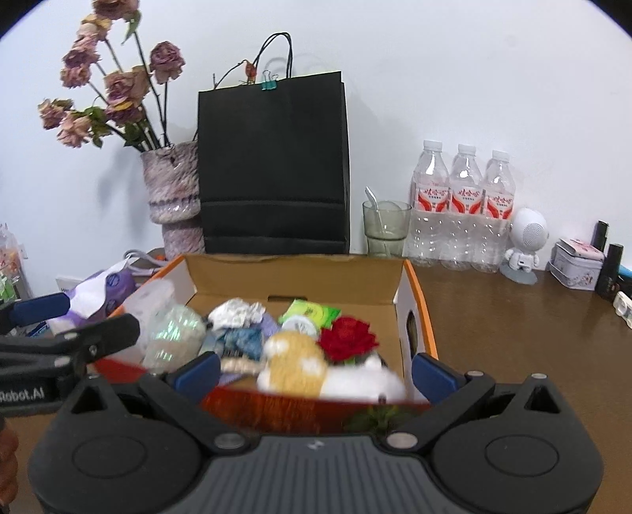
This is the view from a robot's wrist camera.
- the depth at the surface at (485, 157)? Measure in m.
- 0.431 m or so.
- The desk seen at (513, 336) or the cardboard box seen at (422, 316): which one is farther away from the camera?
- The desk is farther.
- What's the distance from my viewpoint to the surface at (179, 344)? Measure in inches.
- Close to 9.5 in.
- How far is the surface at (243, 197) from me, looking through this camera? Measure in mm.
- That's 456 mm.
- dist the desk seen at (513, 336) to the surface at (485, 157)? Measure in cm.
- Approximately 32.1 cm.
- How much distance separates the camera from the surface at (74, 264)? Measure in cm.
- The surface at (74, 264) sits about 82.1 cm away.
